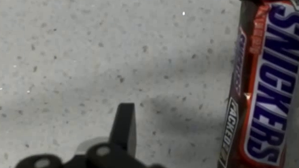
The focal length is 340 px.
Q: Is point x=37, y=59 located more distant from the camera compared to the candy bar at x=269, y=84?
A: yes
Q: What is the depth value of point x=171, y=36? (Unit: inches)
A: I'd say 6.7 inches.
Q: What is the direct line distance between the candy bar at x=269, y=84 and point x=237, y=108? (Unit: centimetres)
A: Just about 2.3 centimetres.
